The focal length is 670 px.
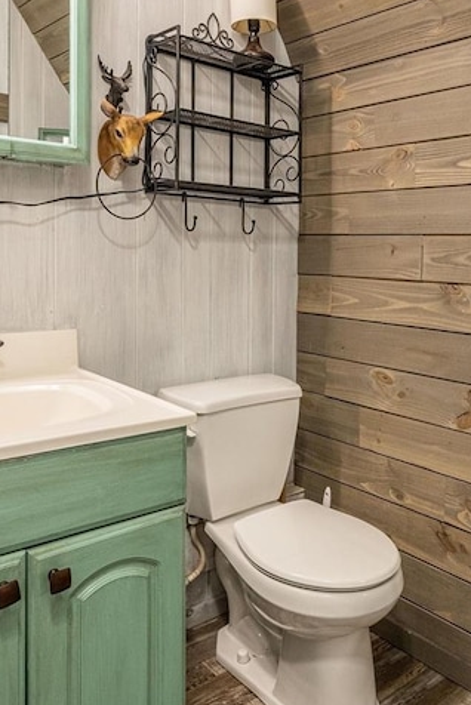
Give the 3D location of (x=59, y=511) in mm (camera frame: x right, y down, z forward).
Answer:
(-309, 279, 1218)

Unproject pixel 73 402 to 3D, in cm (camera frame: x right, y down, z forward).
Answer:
(-38, 11, 159)

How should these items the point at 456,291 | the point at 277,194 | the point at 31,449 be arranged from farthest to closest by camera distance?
1. the point at 277,194
2. the point at 456,291
3. the point at 31,449

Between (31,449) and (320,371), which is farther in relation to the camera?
(320,371)

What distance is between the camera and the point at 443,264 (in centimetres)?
183

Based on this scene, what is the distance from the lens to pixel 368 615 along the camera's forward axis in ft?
5.15

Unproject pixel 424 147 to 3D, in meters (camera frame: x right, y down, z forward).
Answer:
(0.54, -0.58, 1.85)

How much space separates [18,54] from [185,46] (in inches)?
20.6

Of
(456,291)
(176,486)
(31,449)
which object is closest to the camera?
(31,449)

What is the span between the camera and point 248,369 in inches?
88.1

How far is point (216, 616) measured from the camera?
87.2 inches

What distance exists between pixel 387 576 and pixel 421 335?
68 cm

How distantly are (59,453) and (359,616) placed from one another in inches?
31.9

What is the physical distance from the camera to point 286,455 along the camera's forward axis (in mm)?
2041

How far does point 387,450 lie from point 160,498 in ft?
3.05

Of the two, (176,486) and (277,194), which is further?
(277,194)

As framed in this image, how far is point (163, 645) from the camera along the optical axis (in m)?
1.40

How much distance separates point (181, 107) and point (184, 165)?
0.55 ft

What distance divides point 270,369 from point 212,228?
53 cm

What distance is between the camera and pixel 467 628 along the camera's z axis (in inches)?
73.3

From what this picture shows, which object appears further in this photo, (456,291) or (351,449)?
(351,449)

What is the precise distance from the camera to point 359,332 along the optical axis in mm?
2117

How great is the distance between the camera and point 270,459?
1991 mm
